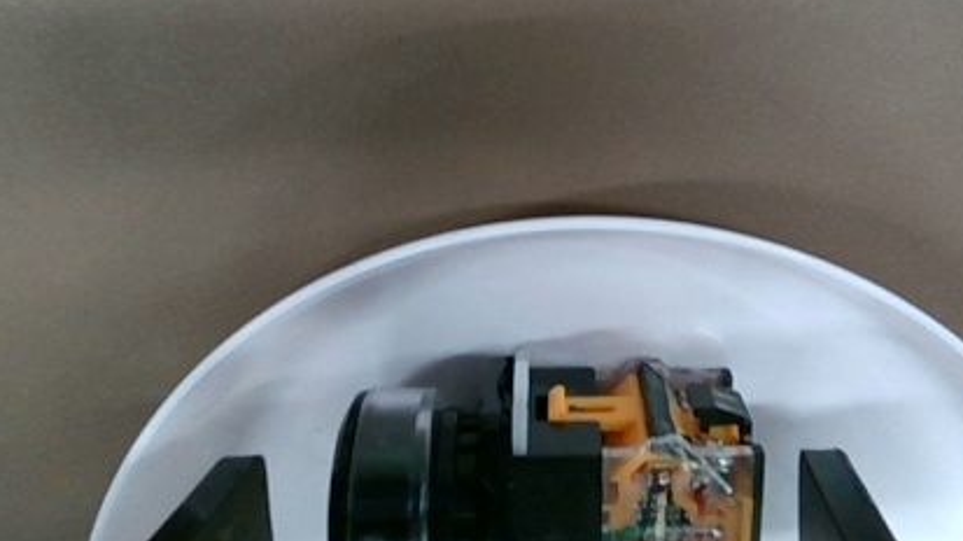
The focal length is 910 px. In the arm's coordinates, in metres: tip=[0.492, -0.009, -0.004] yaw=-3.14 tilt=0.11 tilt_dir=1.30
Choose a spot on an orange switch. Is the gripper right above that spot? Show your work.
Orange switch: pixel (553, 500)
Spot straight below the gripper: (533, 469)
Gap right in the image ≈ 0.006 m
Gap up in the image ≈ 0.012 m, after correcting for the viewing angle (in raw pixels, the point is below the landing spot)
Image right, in the arm's axes = (cos(yaw), sin(yaw)) = (cos(-3.14), sin(-3.14)) = (-1.000, -0.002)
Image up, in the arm's axes = (-sin(yaw), cos(yaw)) = (0.002, -1.000)
Move = gap right * image right + gap up * image up = 0.006 * (-1.000, -0.002) + 0.012 * (0.002, -1.000) = (-0.006, -0.012) m
New position = tip + move = (0.492, -0.009) + (-0.006, -0.012) = (0.486, -0.021) m
Distance to move = sqrt((-0.006)^2 + (-0.012)^2) = 0.013 m
Lined up (within 0.02 m)? 0.013 < 0.02, so yes
